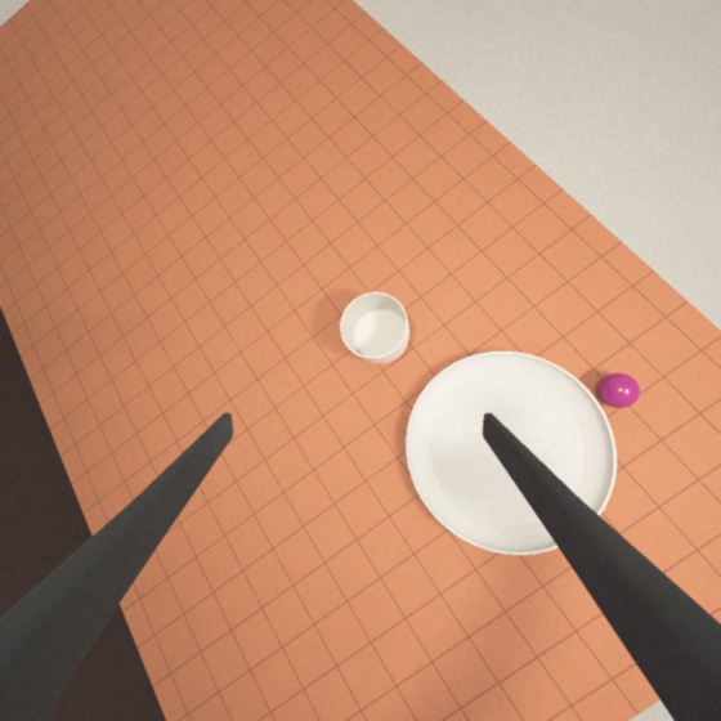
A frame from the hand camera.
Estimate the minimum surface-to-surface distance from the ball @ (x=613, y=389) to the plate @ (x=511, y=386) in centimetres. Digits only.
0.6
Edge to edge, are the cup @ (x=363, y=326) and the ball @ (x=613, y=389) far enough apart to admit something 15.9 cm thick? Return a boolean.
True
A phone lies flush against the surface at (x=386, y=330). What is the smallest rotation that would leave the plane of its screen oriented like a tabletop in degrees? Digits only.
0
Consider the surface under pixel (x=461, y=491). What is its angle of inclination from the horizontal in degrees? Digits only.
0
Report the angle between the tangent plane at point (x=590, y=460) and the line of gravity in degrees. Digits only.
69
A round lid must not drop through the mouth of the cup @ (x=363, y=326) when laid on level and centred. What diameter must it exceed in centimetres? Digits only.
8.7
